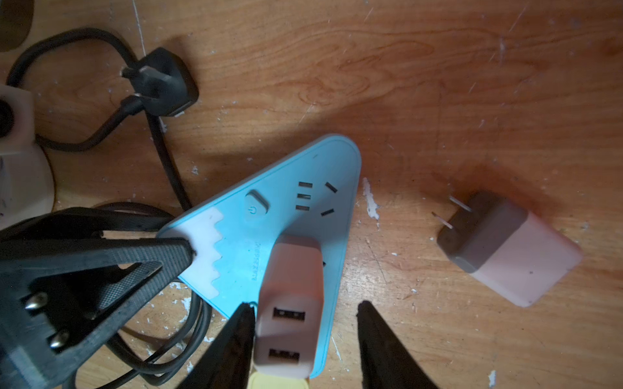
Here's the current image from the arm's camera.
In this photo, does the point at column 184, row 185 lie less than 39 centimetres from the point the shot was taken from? Yes.
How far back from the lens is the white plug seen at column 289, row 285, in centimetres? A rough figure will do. 9 centimetres.
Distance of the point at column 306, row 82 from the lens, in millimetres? 145 millimetres.
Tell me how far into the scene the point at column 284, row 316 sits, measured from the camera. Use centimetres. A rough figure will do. 9 centimetres.
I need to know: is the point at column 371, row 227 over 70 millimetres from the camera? Yes.
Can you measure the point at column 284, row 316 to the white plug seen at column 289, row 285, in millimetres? 11 millimetres.
